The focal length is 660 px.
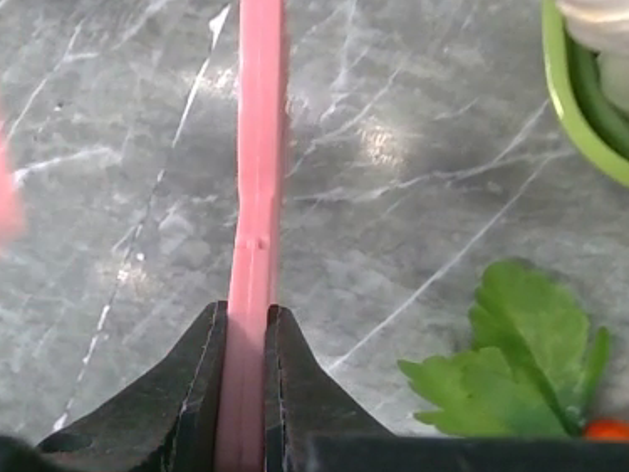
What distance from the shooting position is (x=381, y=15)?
0.392 metres

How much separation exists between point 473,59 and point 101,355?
30.7cm

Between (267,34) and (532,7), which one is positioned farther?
(532,7)

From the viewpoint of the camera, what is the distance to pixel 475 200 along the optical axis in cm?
37.3

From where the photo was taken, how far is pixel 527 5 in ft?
1.203

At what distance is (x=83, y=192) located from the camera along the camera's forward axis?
456 millimetres

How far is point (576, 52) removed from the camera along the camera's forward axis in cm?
29.2

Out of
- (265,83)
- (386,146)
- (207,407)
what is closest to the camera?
(207,407)

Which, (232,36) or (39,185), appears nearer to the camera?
(232,36)

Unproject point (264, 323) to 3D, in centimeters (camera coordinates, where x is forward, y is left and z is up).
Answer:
(12.7, 1.0, -1.7)

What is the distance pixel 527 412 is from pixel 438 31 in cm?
21.2

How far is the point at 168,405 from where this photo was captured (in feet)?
0.278

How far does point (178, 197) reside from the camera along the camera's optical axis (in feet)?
1.416

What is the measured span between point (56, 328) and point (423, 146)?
0.284 m

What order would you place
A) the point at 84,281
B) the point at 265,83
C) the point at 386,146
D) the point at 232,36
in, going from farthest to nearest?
the point at 84,281 > the point at 232,36 > the point at 386,146 > the point at 265,83

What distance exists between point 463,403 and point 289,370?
0.255m

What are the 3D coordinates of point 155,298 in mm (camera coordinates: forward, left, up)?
(435, 107, -41)

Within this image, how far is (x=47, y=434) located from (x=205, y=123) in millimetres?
249

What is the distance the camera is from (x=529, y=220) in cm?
36.4

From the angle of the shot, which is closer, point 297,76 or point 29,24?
point 297,76

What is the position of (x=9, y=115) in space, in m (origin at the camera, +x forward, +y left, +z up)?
(0.478, 0.228, 0.090)

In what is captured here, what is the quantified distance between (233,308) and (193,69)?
328 mm

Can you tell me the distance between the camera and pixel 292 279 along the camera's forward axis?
0.405 m
